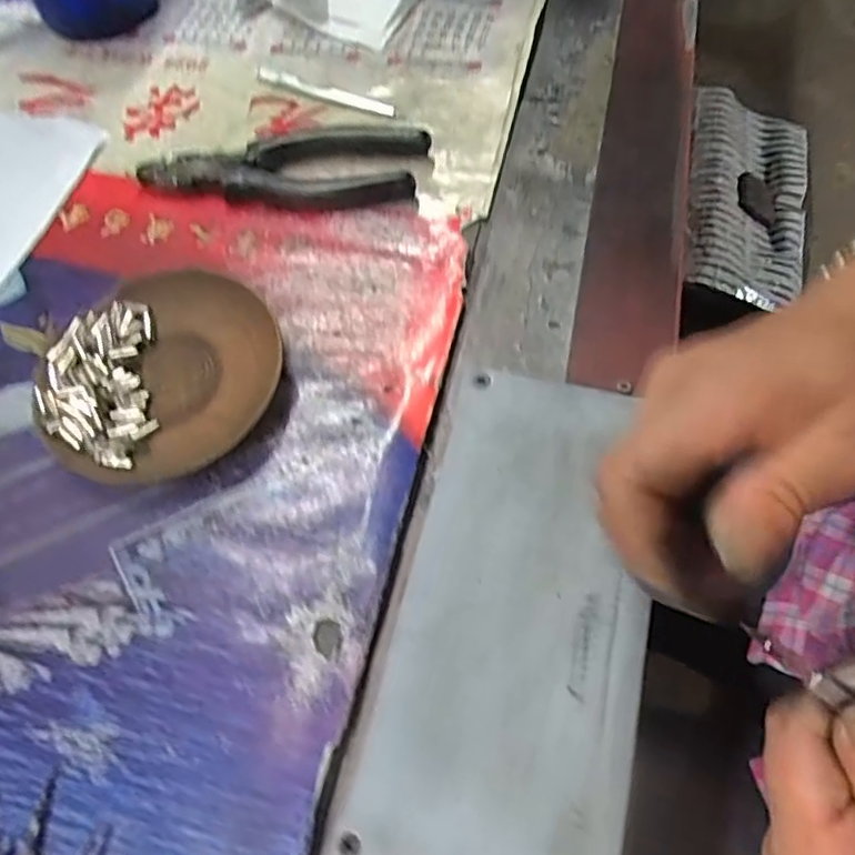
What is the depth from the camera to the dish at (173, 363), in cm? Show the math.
Opposite edges: (35, 378), (281, 376)
Real span parallel to the image plane ≈ 11.9 cm
Apparent span = √((281 − 35)² + (378 − 376)²) = 246 px
Focal length ≈ 660 px
Distance from the camera = focal length × real span / apparent span = 660 × 11.9 / 246 = 31.9 cm
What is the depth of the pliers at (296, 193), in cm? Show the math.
Opposite edges: (138, 180), (429, 154)
Real span parallel to the image plane ≈ 17.0 cm
Apparent span = √((429 − 138)² + (180 − 154)²) = 292 px
Distance from the camera = focal length × real span / apparent span = 660 × 17.0 / 292 = 38.4 cm
